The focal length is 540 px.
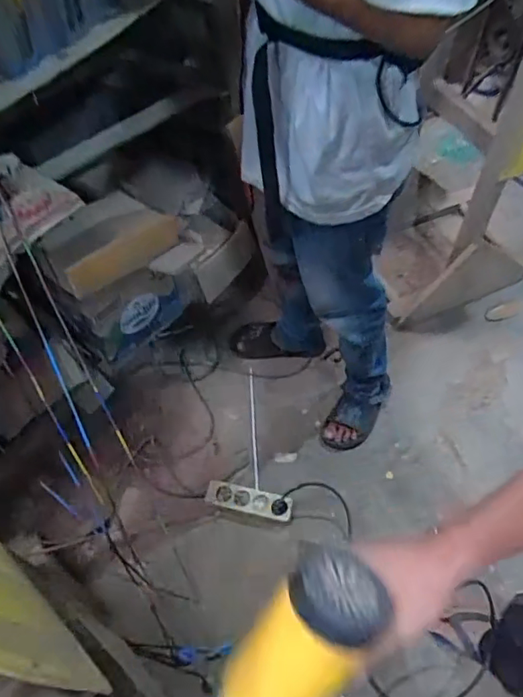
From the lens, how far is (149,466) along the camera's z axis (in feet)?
4.450

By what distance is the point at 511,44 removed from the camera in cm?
128.7

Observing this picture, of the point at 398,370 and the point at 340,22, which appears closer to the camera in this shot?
the point at 340,22

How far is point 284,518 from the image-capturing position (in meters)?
1.232

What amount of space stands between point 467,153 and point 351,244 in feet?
5.219

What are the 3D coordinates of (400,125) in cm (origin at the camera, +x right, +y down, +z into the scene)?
(20.1, -32.2, 77.2)

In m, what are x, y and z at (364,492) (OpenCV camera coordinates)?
(0.251, 0.351, 1.306)

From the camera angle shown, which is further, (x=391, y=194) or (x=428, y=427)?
(x=428, y=427)

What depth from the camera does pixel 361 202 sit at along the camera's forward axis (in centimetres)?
80.7

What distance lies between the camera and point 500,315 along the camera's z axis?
5.387ft

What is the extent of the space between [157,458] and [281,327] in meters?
0.478

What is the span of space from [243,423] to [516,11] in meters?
1.174

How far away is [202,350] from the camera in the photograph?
5.154 feet

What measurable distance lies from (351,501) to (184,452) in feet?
1.453

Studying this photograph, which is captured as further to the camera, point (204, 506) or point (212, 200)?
point (212, 200)

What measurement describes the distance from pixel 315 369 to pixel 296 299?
0.279 metres

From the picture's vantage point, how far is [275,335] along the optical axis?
149.0 cm

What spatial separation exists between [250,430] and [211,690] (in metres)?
0.599

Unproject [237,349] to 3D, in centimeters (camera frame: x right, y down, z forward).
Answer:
(-6.9, 0.3, 155.9)

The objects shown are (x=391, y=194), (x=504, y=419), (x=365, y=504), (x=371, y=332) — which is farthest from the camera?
(x=504, y=419)

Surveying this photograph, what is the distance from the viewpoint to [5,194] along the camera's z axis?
0.894 metres

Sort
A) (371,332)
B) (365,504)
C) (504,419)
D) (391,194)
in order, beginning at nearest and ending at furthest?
(391,194) < (371,332) < (365,504) < (504,419)

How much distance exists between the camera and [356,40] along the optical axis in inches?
25.47
